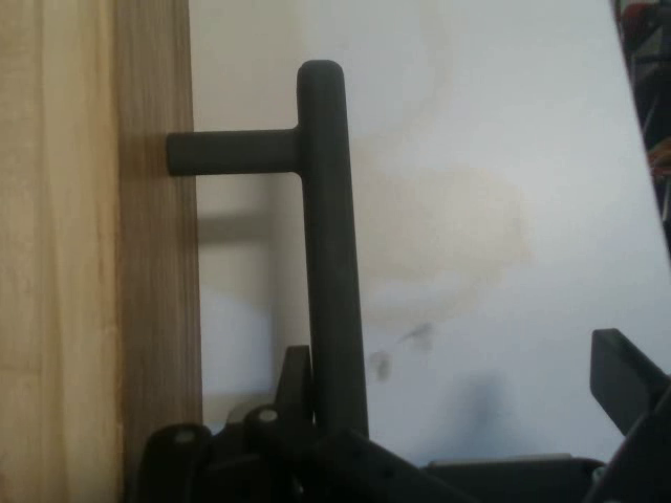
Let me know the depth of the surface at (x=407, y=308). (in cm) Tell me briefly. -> 26 centimeters from the camera.
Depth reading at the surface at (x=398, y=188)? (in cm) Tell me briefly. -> It's about 27 centimeters away.
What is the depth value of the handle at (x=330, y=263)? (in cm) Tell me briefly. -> It's about 16 centimeters away.
